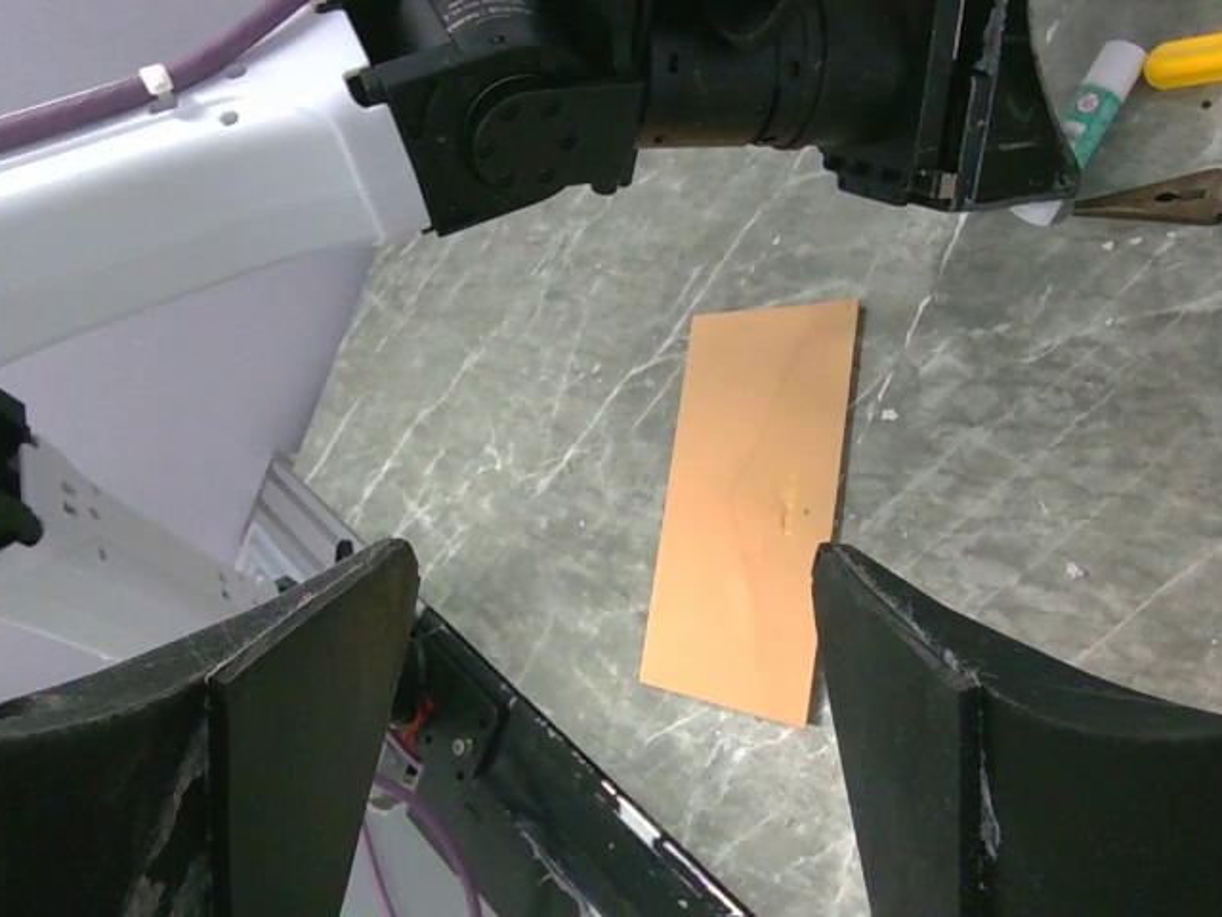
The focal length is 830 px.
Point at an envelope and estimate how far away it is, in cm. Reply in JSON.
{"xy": [757, 507], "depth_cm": 45.0}
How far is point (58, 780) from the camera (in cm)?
5.9
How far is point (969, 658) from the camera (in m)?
0.09
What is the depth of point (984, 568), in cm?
37.6
